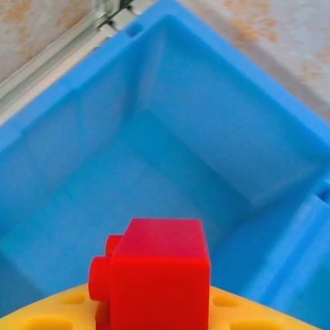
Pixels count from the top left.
camera range to the blue tray at x=256, y=71 ... 206 mm
camera range to the single red brick at x=156, y=288 ... 56 mm
camera range to the point at x=290, y=206 ... 202 mm
